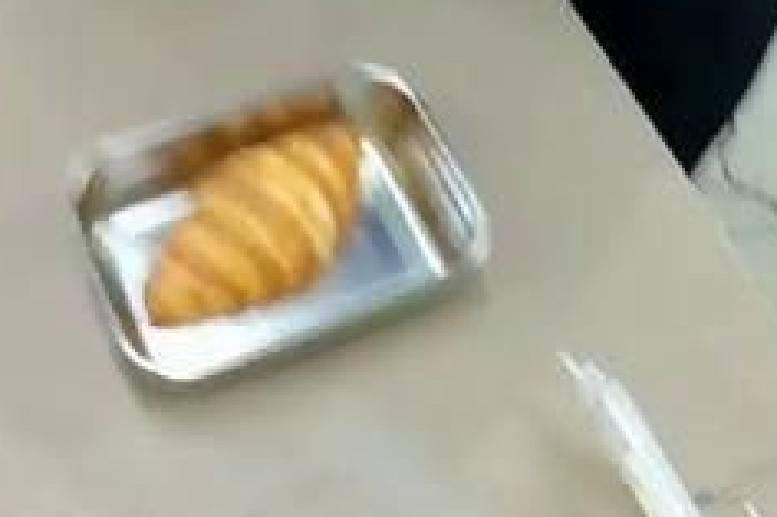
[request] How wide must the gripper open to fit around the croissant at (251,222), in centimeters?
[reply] It's about 7.3 centimeters across.
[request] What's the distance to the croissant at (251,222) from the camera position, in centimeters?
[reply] Roughly 57.4 centimeters.
